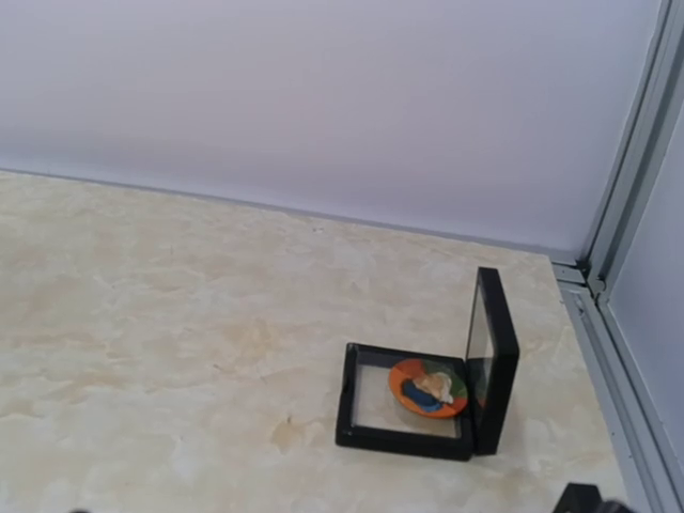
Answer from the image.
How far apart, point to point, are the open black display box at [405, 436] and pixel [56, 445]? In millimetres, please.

That's roughly 169 mm.

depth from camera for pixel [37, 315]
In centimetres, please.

About 31.4 cm.

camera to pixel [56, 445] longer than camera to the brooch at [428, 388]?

No.

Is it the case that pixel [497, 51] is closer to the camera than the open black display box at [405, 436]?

No.

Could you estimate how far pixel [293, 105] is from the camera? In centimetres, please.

It's about 46.0 cm away.

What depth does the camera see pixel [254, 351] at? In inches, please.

Depth: 12.3 in.

